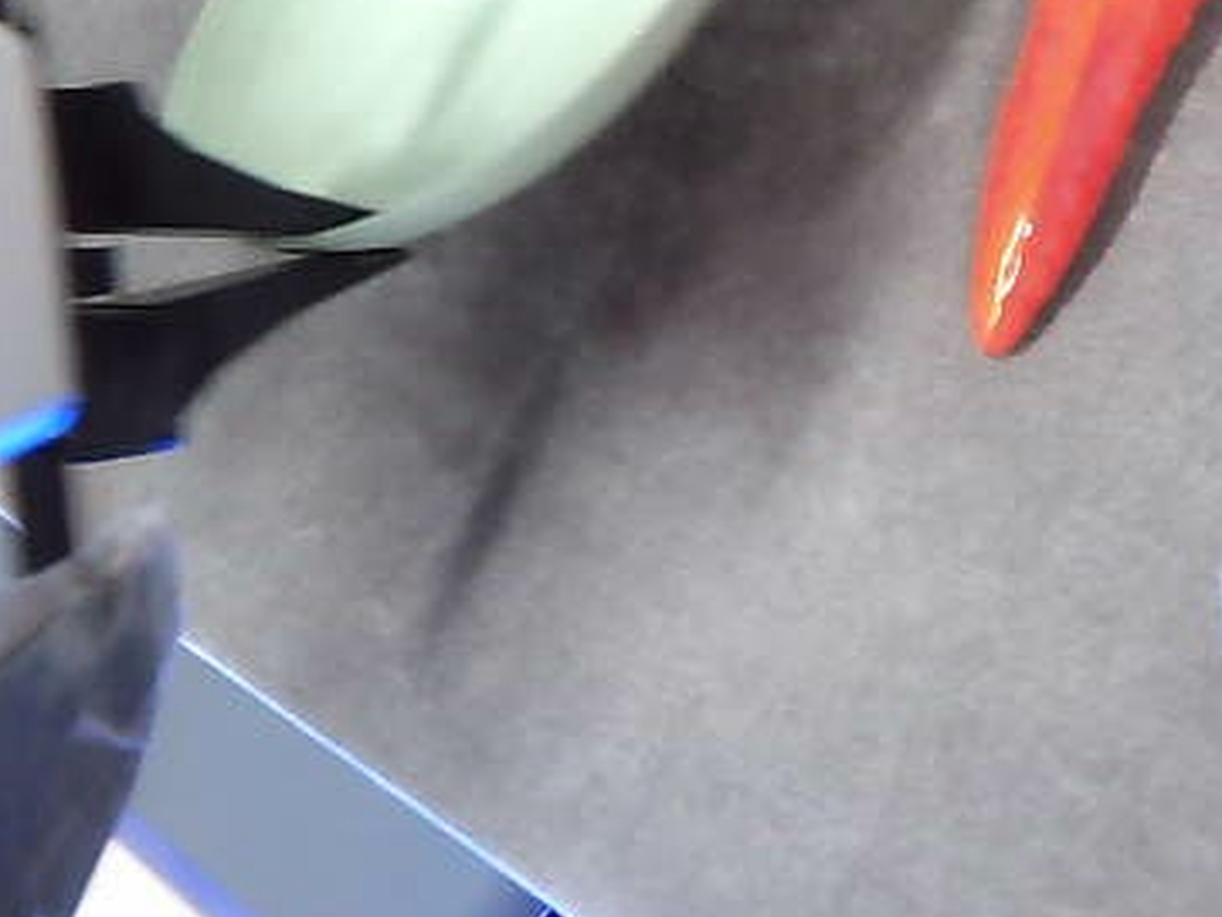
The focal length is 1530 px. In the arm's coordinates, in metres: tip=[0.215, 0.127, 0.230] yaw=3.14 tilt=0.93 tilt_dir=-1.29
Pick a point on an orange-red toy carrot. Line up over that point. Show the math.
Orange-red toy carrot: at (1094, 56)
Where the gripper would land: (1088, 890)
Gap right in the picture ≈ 0.027 m
Gap up in the picture ≈ 0.179 m
Picture right, in the arm's axes = (cos(yaw), sin(yaw)) = (cos(3.14), sin(3.14)) = (-1.000, 0.002)
Picture up, in the arm's axes = (-sin(yaw), cos(yaw)) = (-0.002, -1.000)
Move = gap right × picture right + gap up × picture up = 0.027 × (-1.000, 0.002) + 0.179 × (-0.002, -1.000) = (-0.027, -0.179) m
Goal = tip + move = (0.215, 0.127) + (-0.027, -0.179) = (0.188, -0.052) m
Distance to move = √((-0.027)² + (-0.179)²) = 0.181 m
Lined up to begin with (within 0.02 m)? 0.181 ≥ 0.02, so no
